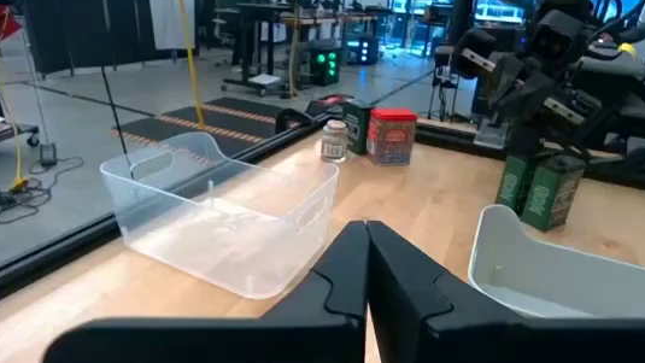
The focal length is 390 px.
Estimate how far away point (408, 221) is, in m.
0.46
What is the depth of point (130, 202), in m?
0.34
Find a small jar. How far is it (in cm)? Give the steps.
Location: (335, 130)
Edge pixels: (333, 119), (333, 162)
Apparent size = 162 - 119 = 43 px
True size ~ 6.5 cm
Depth = focal length * true size / apparent size = 390 * 6.5 / 43 = 59.0 cm
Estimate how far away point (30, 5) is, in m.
3.92
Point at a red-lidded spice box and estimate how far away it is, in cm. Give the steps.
Location: (393, 119)
Edge pixels: (388, 164), (394, 109)
Apparent size = sqrt((394 - 388)**2 + (164 - 109)**2) = 55 px
True size ~ 8.6 cm
Depth = focal length * true size / apparent size = 390 * 8.6 / 55 = 61.0 cm
